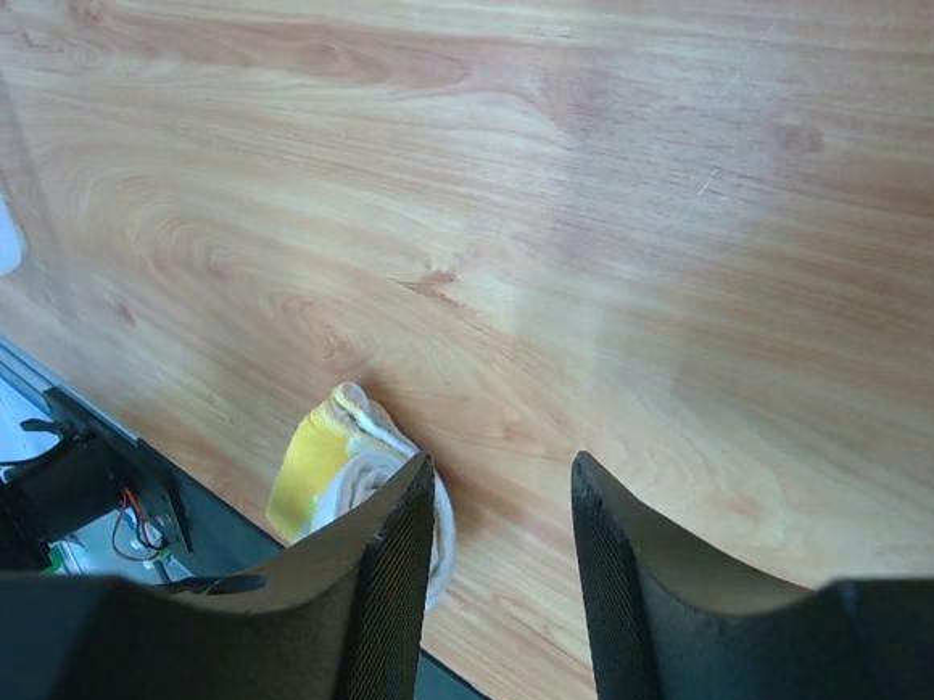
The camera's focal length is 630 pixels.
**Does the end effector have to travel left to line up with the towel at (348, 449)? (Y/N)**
Y

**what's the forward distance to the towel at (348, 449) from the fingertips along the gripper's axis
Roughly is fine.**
0.05m

